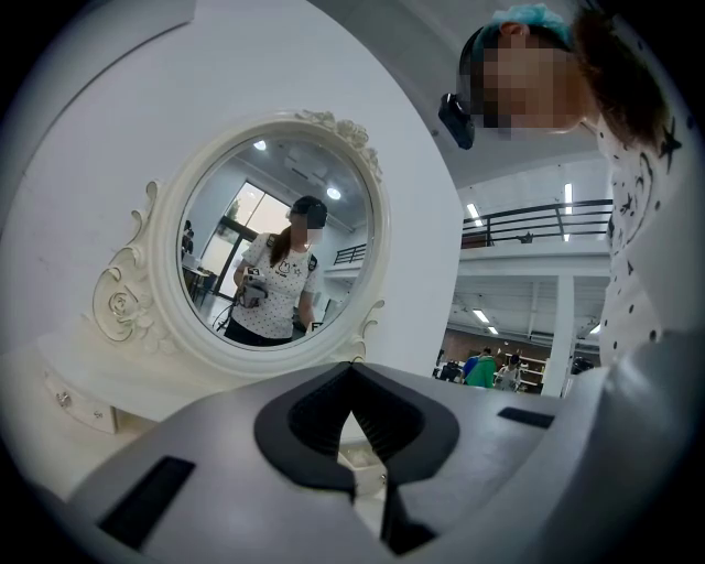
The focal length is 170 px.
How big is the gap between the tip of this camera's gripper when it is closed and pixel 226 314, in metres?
0.320

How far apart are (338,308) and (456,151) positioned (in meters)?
5.305

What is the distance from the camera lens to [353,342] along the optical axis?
41.9 cm

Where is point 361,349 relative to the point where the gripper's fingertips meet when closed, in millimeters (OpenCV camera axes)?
(18, 134, 332)

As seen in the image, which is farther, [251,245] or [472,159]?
[472,159]

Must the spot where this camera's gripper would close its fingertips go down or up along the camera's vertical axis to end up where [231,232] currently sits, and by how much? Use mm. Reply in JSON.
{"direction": "up", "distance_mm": 158}

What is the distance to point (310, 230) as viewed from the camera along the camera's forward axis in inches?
15.78

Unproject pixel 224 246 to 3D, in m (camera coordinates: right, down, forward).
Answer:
(-0.265, -0.075, 0.290)

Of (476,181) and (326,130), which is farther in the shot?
(476,181)

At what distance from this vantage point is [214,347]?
0.247 metres

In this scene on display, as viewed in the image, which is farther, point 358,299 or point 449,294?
point 449,294

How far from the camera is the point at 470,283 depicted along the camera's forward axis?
9.967 ft

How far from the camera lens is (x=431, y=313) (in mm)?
710

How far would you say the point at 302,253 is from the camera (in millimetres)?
391

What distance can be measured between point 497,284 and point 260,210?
3.759 m

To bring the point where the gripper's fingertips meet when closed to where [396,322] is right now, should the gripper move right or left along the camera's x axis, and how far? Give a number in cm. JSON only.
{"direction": "right", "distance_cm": 13.8}

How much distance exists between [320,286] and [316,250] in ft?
0.303

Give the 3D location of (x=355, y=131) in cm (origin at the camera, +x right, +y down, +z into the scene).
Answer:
(0.8, -43.5, 38.1)

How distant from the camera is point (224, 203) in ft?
0.921

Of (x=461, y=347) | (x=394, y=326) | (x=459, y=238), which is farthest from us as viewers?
(x=461, y=347)

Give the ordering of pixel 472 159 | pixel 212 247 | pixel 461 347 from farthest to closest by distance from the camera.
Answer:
pixel 461 347 → pixel 472 159 → pixel 212 247

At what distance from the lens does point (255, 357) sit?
29.4 cm

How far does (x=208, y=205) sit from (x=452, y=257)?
3.484 ft

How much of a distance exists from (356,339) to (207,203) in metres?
0.472

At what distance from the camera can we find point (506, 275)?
2210 mm

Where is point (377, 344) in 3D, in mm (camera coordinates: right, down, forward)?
(75, 189, 487)

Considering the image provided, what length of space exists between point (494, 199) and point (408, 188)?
18.346 feet
